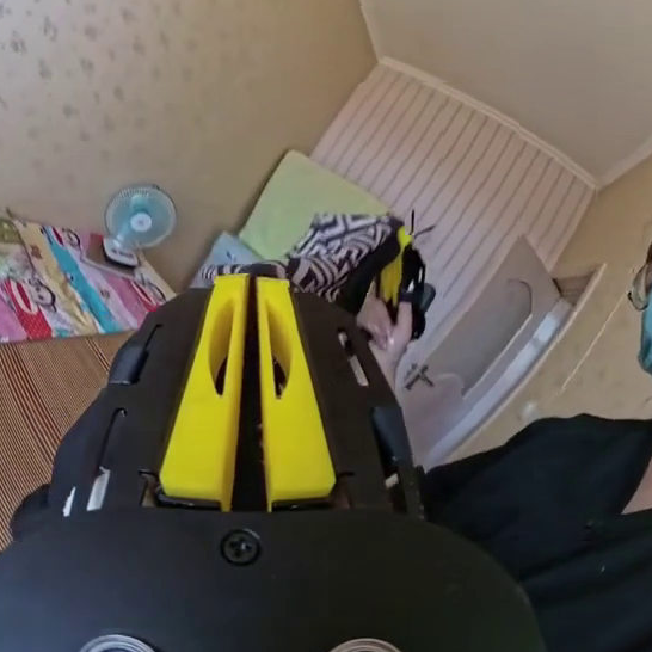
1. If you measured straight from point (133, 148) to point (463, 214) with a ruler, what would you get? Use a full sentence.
The distance of point (133, 148) from point (463, 214) is about 2.64 m.
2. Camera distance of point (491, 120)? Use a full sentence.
The image puts point (491, 120) at a depth of 2.72 m.
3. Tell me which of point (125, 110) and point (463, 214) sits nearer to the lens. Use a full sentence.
Of point (125, 110) and point (463, 214), the camera is closer to point (125, 110).
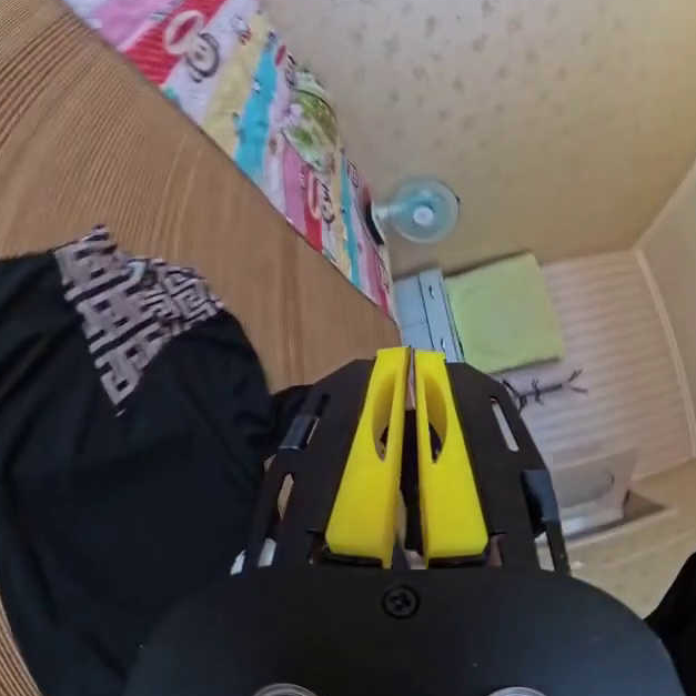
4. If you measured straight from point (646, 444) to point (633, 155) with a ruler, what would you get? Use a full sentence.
The distance of point (646, 444) from point (633, 155) is about 2.73 m.
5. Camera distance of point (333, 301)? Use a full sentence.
The image puts point (333, 301) at a depth of 1.03 m.
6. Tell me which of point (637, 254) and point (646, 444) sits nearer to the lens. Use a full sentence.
Of point (637, 254) and point (646, 444), the camera is closer to point (646, 444).
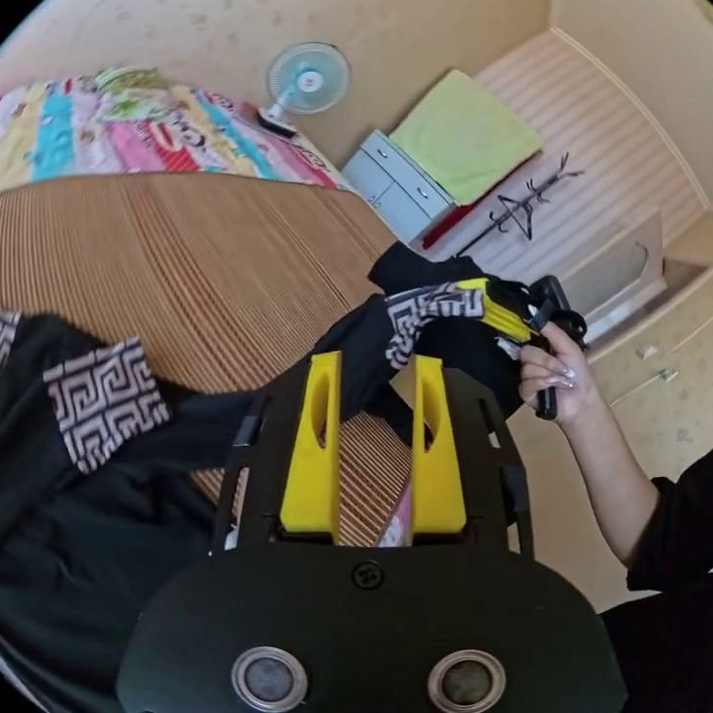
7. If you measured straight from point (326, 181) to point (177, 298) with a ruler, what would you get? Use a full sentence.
The distance of point (326, 181) from point (177, 298) is about 0.99 m.
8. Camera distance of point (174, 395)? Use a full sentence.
The image puts point (174, 395) at a depth of 0.31 m.
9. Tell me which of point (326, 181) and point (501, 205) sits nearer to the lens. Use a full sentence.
Of point (326, 181) and point (501, 205), the camera is closer to point (326, 181).
